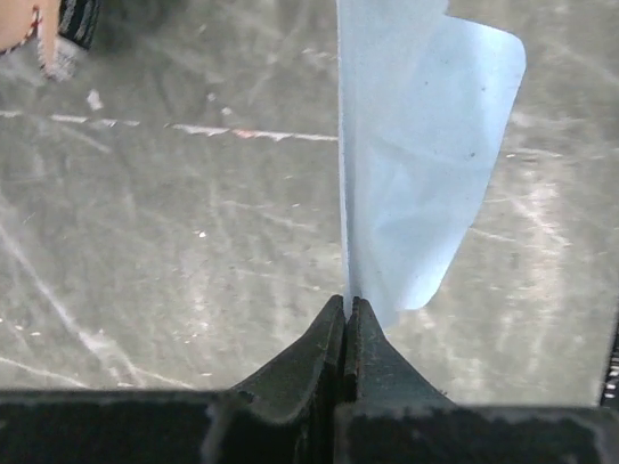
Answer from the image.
* **camera proximity the point at (416, 290) vs the point at (185, 434):** point at (185, 434)
* **the point at (98, 216) camera range (mm):** 252
* **camera-to-point at (87, 225) distance (mm):** 254
* **estimated depth of the point at (278, 98) (mm):** 225
* **estimated depth of the point at (562, 41) (mm):** 200
* **the point at (579, 138) z-depth (mm):** 208
